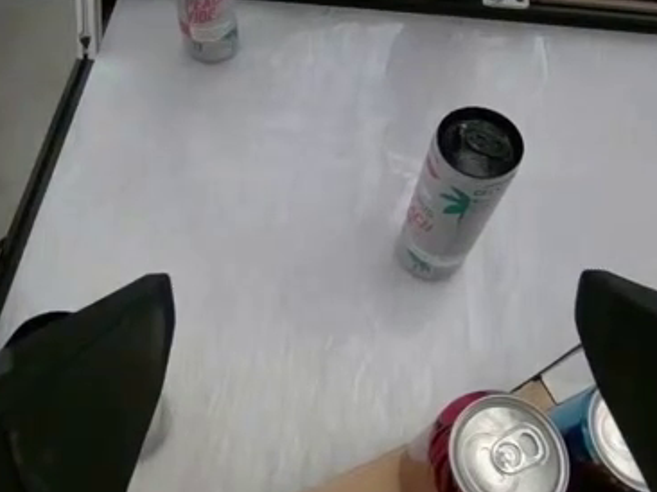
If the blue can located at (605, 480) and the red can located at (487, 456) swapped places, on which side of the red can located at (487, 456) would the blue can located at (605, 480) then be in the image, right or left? left
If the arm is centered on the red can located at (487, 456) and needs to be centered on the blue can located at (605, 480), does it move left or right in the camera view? right
